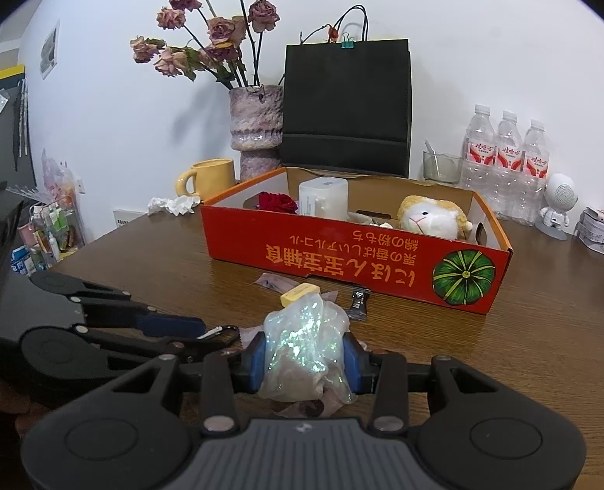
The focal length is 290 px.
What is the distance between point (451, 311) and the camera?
24.9 cm

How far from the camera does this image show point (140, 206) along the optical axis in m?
1.07

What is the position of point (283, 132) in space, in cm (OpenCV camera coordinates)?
(-3.8, -23.8, 57.6)

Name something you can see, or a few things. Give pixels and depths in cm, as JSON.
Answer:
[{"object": "crumpled iridescent plastic bag", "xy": [304, 340], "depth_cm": 12.8}, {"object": "black paper bag", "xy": [347, 107], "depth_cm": 50.4}, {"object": "red cardboard box", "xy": [342, 258], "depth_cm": 27.7}]

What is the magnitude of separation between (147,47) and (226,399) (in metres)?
0.77

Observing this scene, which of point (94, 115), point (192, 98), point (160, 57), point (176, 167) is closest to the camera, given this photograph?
point (160, 57)

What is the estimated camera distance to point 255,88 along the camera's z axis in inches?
21.62

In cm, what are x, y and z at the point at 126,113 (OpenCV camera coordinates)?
(-69.0, -54.2, 90.8)

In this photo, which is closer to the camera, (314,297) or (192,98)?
(314,297)

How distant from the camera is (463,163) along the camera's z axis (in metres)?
0.50

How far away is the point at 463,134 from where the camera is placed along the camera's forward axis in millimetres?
522

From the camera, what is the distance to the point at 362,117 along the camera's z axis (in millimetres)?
498

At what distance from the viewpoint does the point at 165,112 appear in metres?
0.83

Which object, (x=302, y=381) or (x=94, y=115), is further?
(x=94, y=115)

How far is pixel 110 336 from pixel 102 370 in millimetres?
34

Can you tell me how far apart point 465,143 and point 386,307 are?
45.5 cm

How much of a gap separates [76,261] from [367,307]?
1.486 feet

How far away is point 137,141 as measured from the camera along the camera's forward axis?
37.01 inches
